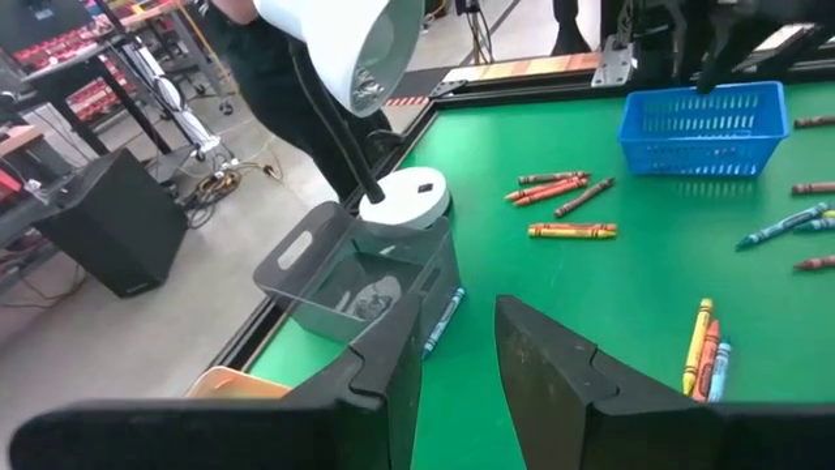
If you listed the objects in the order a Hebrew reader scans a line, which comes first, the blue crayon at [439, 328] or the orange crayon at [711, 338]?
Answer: The orange crayon.
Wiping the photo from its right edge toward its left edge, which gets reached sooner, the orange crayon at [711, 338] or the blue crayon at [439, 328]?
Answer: The orange crayon.
